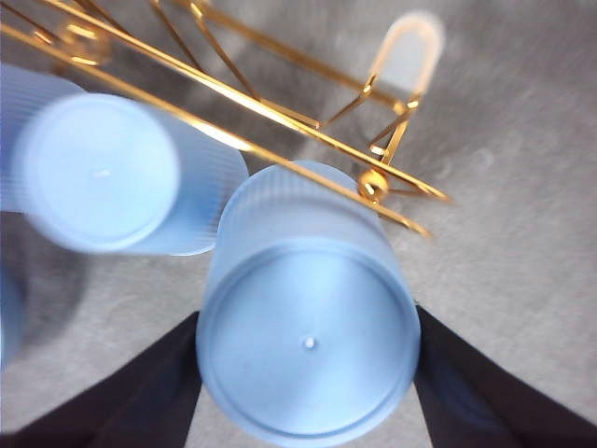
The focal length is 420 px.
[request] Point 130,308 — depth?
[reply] 30.9 centimeters
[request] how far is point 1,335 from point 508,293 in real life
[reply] 33.6 centimeters
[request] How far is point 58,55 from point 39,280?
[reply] 15.9 centimeters
